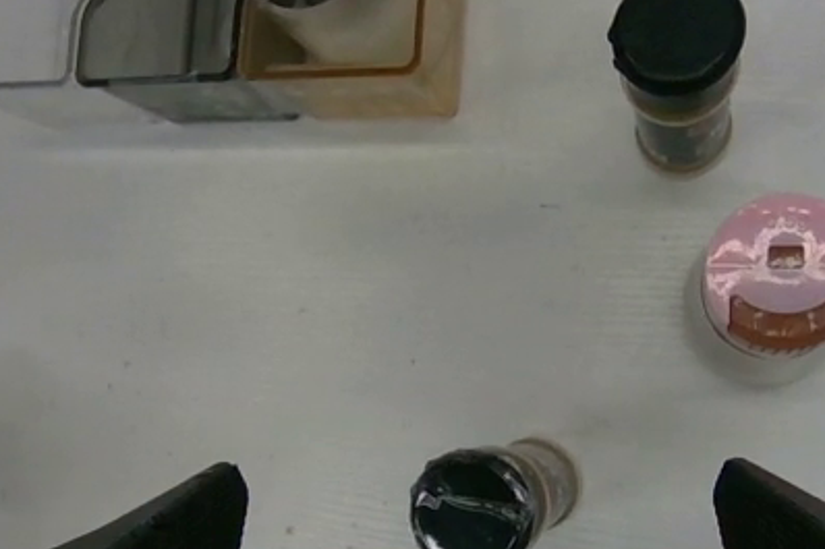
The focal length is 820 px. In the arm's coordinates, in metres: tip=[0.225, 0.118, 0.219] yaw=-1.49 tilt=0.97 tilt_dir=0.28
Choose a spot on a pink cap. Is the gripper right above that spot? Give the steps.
Pink cap: at (788, 255)
Spot straight below the gripper: (620, 433)
Error right in the picture ≈ 0.062 m
Error up in the picture ≈ 0.054 m
Picture right, in the arm's axes = (cos(yaw), sin(yaw)) = (cos(-1.49), sin(-1.49)) = (0.081, -0.997)
Picture up, in the arm's axes = (-sin(yaw), cos(yaw)) = (0.997, 0.081)
Move = error right × picture right + error up × picture up = 0.062 × (0.081, -0.997) + 0.054 × (0.997, 0.081) = (0.059, -0.057) m
Goal = tip + move = (0.225, 0.118) + (0.059, -0.057) = (0.284, 0.061) m
Length of the move = √(0.059² + (-0.057)²) = 0.082 m
Lined up (within 0.02 m)? 0.082 ≥ 0.02, so no
